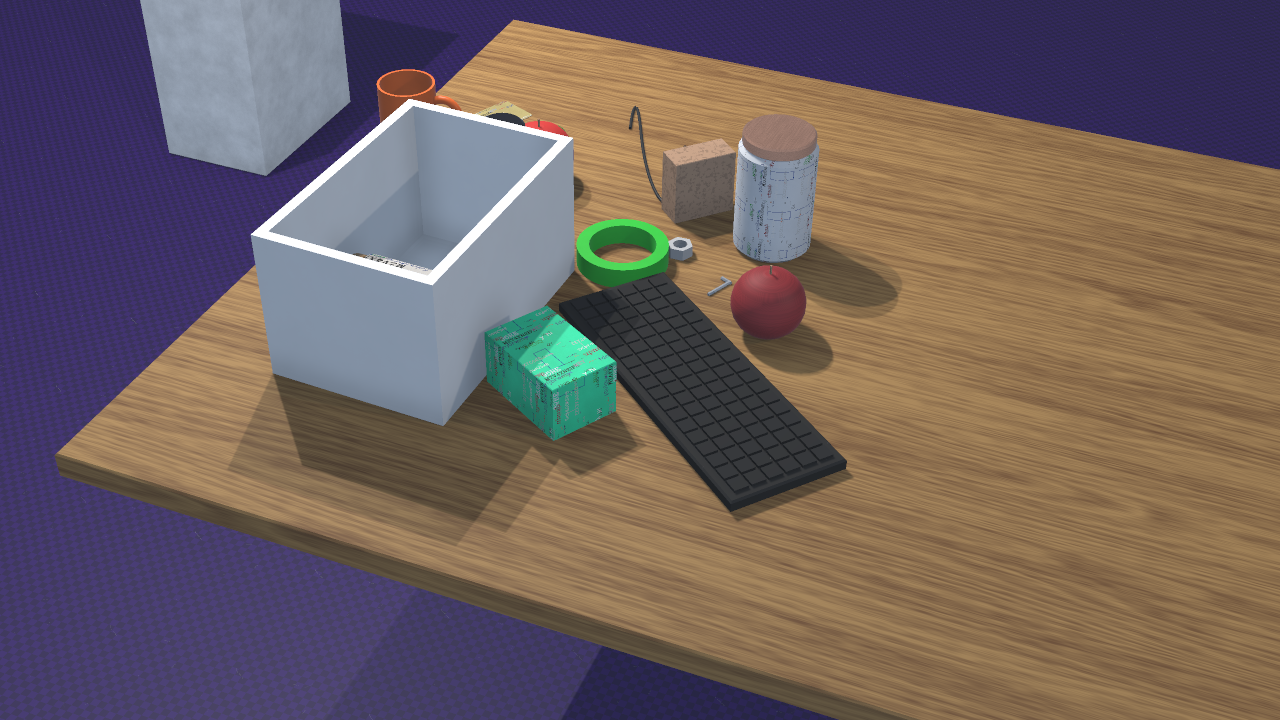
more distant: the nut at pixel x=680, y=248 or the spot at pixel x=922, y=489:
the nut at pixel x=680, y=248
the box at pixel x=550, y=372 z distance from camera:
5 feet
estimated 3D distance, the nut at pixel x=680, y=248 to the box at pixel x=550, y=372:
1 foot
spatial distance the keyboard at pixel x=703, y=391 to the spot at pixel x=825, y=609:
1 foot
depth to the keyboard at pixel x=703, y=391:
5 feet
